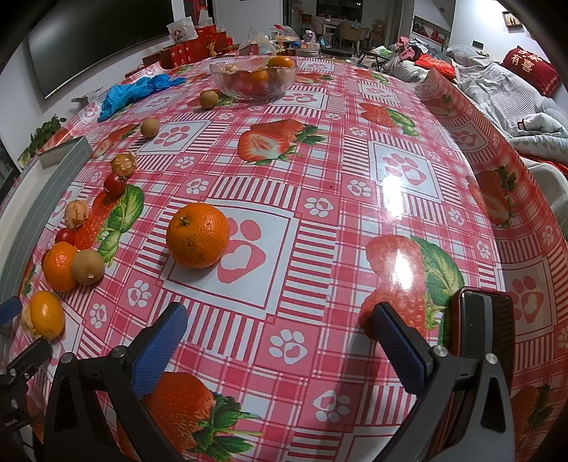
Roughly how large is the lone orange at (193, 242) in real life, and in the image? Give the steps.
Actual size ~ 3.7 cm
Opposite edges: (181, 265), (214, 206)
Size in pixels = sqrt((214 - 181)**2 + (265 - 206)**2) = 68 px
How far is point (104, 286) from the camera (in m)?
0.12
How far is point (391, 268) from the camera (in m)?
0.12
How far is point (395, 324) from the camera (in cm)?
8.3
